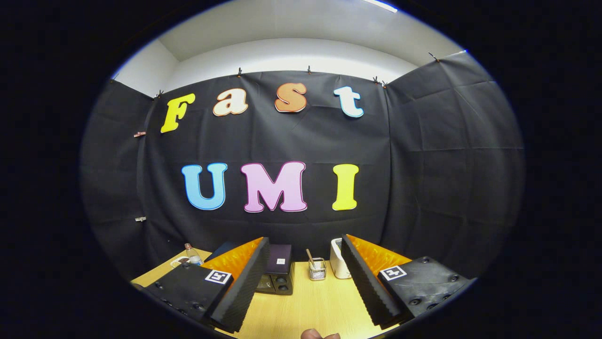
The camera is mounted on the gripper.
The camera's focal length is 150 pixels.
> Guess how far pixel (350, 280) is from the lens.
I'd say 505 mm.
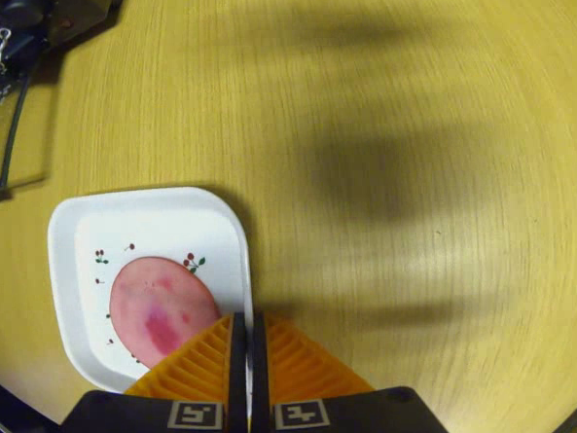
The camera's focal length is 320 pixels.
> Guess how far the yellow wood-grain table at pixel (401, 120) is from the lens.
I'd say 140 mm.
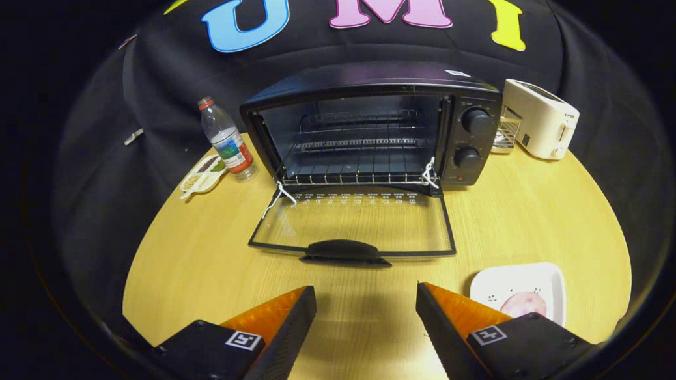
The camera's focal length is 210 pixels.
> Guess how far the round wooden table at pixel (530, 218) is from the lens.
I'd say 237 mm.
